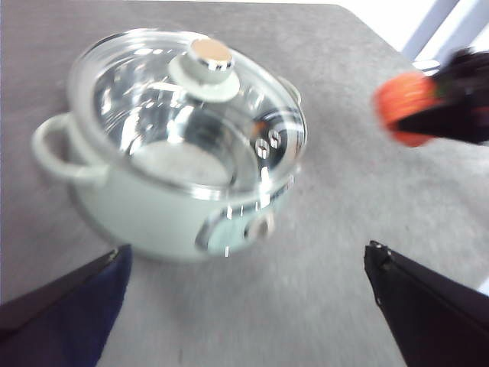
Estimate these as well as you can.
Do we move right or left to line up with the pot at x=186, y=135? Left, I think.
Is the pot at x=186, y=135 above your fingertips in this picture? Yes.
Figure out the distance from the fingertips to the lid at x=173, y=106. 35.6cm in a straight line.
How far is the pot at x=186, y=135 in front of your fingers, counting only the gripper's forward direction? About 36.5cm.
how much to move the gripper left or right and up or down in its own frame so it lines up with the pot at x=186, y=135 You'd move 9.0cm left and 3.5cm down.
